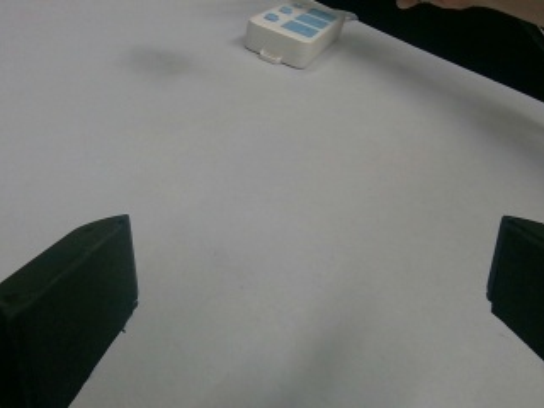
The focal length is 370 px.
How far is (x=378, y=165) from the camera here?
0.905ft

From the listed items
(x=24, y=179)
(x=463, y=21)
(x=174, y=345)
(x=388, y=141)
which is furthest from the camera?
(x=463, y=21)

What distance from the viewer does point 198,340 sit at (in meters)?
0.15

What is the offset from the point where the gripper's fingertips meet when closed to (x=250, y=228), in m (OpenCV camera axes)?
(-0.023, 0.006, 0.087)

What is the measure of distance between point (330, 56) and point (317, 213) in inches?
10.38

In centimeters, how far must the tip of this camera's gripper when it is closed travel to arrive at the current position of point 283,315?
6.8

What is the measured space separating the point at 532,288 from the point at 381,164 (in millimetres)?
212

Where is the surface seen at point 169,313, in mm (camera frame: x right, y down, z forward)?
(-43, 46, 154)

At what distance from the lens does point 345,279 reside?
18.9cm

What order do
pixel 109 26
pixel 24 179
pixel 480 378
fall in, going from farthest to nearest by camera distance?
pixel 109 26, pixel 24 179, pixel 480 378

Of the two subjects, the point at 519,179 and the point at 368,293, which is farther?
the point at 519,179

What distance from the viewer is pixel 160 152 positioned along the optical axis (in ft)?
0.75

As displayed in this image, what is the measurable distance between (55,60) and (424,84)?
0.37 metres

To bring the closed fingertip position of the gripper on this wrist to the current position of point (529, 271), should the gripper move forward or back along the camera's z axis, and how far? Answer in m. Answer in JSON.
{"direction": "back", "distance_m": 0.037}

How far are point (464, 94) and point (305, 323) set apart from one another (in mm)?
389

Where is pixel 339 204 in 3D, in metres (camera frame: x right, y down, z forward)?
(0.042, 0.001, 0.232)

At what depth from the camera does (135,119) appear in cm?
24.8

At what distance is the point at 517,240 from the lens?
7.9cm

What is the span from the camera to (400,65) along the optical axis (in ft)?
1.48

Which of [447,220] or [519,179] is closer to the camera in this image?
[447,220]

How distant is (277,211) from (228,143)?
0.07 m

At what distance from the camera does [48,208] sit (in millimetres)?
179

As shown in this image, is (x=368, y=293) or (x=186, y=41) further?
(x=186, y=41)

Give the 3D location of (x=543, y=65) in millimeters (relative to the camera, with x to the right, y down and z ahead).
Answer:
(361, -185, 482)

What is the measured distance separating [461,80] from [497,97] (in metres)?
0.05

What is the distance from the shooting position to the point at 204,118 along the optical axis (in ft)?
0.88

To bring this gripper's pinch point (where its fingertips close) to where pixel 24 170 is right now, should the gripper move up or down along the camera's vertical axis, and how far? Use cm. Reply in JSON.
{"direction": "up", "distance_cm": 2.5}
